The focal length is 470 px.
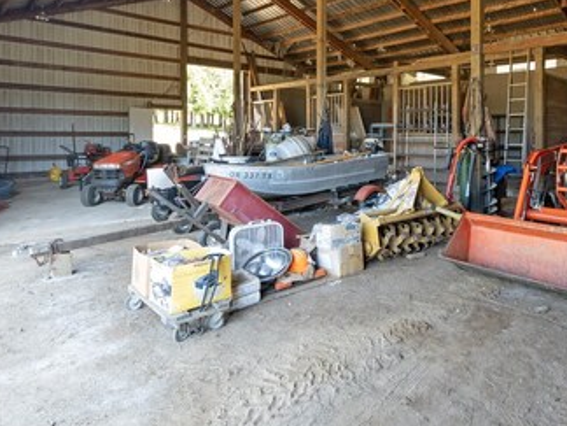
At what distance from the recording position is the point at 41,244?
539 centimetres

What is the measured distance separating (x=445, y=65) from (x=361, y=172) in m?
3.37

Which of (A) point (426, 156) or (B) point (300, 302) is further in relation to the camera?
(A) point (426, 156)

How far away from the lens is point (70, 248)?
5577mm

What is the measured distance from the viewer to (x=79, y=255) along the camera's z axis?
17.8 ft

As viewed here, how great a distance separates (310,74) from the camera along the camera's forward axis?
16.6 metres

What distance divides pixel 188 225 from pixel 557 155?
4.35m

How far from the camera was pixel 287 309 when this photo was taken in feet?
11.8

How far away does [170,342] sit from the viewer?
10.6ft

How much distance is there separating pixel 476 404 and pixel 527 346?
73 centimetres

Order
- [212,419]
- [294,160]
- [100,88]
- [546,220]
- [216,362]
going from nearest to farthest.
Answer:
[212,419]
[216,362]
[546,220]
[294,160]
[100,88]

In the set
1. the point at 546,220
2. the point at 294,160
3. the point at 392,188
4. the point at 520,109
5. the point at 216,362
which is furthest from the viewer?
the point at 520,109

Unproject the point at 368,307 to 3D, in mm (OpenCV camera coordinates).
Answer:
(652, 671, 3534)

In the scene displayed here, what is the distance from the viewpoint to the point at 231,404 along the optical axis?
2.50m

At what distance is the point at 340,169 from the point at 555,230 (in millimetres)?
3738

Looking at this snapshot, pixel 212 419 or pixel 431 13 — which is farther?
pixel 431 13

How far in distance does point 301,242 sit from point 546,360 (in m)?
2.45

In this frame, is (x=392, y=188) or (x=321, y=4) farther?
(x=321, y=4)

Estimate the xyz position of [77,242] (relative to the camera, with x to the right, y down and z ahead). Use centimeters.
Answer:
(-210, 25, 564)

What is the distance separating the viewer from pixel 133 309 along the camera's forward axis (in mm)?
3760

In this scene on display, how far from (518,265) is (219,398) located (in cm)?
249

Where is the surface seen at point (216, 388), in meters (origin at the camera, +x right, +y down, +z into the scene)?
(-0.30, 0.85, 2.65)

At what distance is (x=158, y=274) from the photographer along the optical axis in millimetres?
3309
